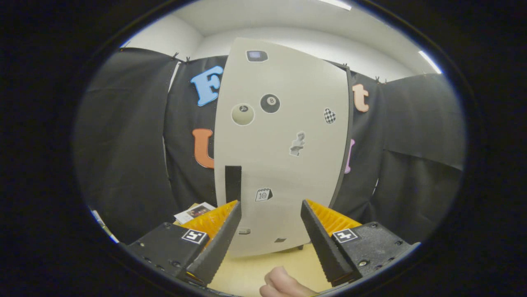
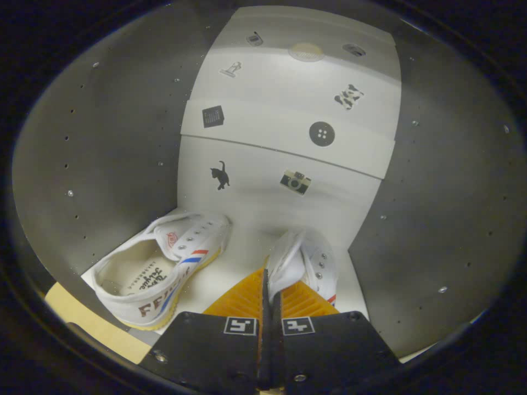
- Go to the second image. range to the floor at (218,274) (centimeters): 19.8
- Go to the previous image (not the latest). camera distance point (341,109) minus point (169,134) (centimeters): -51.4
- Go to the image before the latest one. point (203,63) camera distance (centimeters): 81.5
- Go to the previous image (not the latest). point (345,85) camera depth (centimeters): 31.9
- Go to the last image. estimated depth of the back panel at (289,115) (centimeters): 24.0
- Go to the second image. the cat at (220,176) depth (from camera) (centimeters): 28.9
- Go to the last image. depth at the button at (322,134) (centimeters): 24.0
